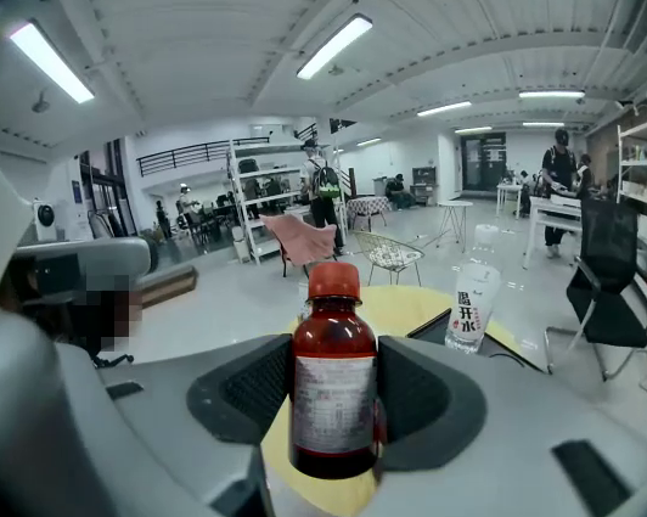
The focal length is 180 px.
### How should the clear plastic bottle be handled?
Grip it gently around the middle and keep it upright, since thin plastic can crush easily.

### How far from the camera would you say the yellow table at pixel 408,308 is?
about 49 centimetres

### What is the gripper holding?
A brown bottle with a red cap

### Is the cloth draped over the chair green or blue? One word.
Pink

